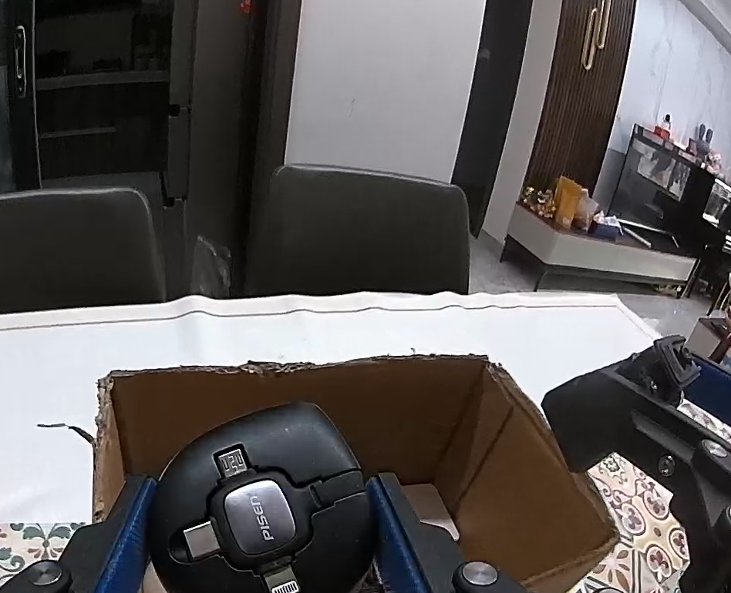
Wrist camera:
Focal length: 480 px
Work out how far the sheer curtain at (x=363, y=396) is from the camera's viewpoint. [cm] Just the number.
not in view
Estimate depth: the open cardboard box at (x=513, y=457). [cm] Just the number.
27.3
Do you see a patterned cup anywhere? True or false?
false
